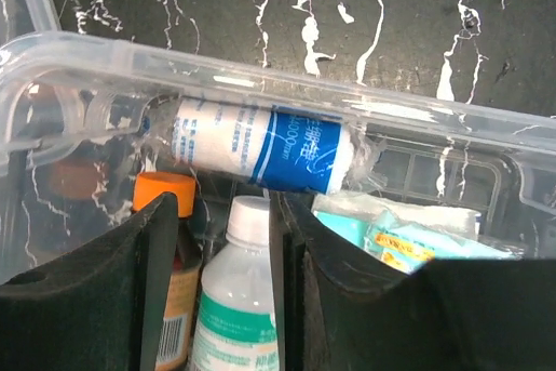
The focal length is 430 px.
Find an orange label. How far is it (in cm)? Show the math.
Pixel: (174, 342)
Endpoints: (170, 370), (185, 270)
Size in the image = √((185 - 170)² + (370 - 270)²) = 101 px
Physical size ≈ 4.7 cm
Distance from the camera = focal length · physical size / size in the image = 430 · 4.7 / 101 = 20.0 cm
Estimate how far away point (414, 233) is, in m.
0.19
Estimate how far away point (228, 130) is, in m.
0.19
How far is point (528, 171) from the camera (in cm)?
21.3
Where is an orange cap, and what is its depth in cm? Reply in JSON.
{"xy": [152, 183], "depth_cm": 19.2}
